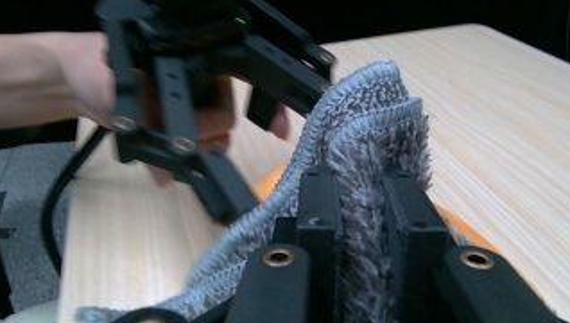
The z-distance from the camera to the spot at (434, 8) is 42.3 inches.
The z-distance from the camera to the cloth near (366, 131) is 3.4 inches.
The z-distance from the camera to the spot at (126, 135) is 5.8 inches.
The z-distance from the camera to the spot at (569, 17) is 50.6 inches.
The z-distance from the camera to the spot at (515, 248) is 10.0 inches.
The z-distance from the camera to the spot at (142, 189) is 12.7 inches.
